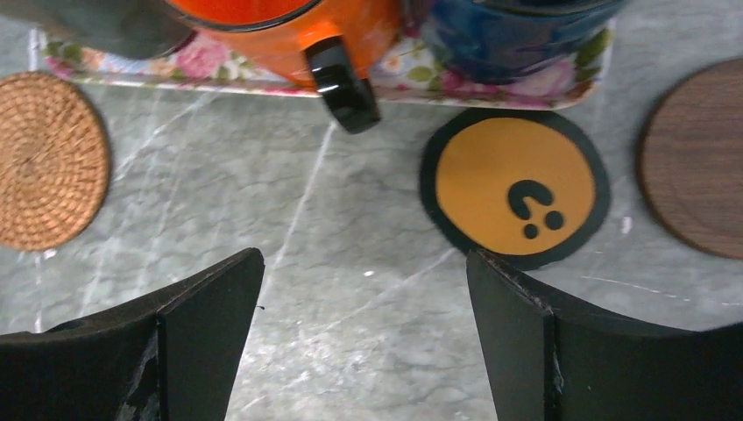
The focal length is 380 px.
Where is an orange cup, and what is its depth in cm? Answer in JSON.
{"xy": [315, 39], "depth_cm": 12.4}
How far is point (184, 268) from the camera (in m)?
0.22
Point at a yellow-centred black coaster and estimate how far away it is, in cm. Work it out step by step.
Location: (517, 195)
Edge pixels: (419, 186), (609, 193)
Size in pixels = √((609 − 419)² + (193 − 186)²) = 190 px
Actual size ≈ 9.2 cm
Distance from the camera = focal length × actual size ÷ size in pixels = 380 × 9.2 ÷ 190 = 18.4 cm
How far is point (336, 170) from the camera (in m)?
0.20
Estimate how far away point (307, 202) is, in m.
0.21
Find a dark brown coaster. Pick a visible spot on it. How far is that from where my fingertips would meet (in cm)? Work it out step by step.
Where the fingertips would meet: at (363, 256), depth ≈ 14.9 cm
Dark brown coaster: at (689, 168), depth ≈ 17.3 cm
Ahead = object depth − fingertip depth = 17.3 − 14.9 = 2.4 cm
Right of the fingertips ≈ 14.9 cm
Down from the fingertips ≈ -3.7 cm
Total distance = √(ahead² + right² + down²) = √(2.4² + 14.9² + (-3.7)²) = 15.5 cm
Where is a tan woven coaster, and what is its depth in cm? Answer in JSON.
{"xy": [55, 157], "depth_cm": 22.6}
